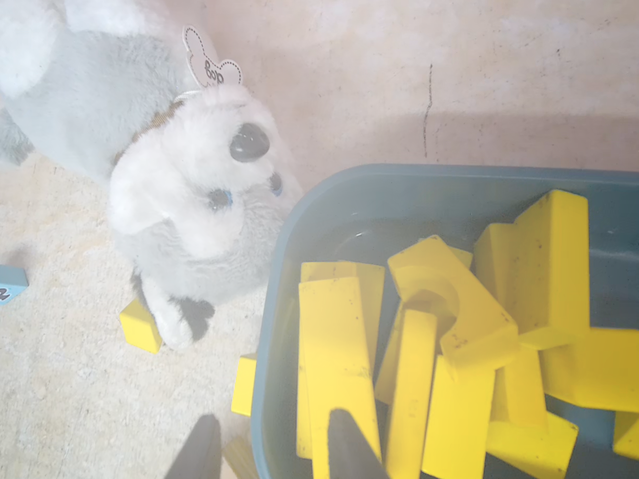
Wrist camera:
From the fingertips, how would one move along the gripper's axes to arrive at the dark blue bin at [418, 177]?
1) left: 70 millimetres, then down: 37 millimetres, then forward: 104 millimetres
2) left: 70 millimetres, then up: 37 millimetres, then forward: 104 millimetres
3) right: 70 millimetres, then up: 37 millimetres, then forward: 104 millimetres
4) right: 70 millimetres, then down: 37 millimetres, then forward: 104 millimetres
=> 3
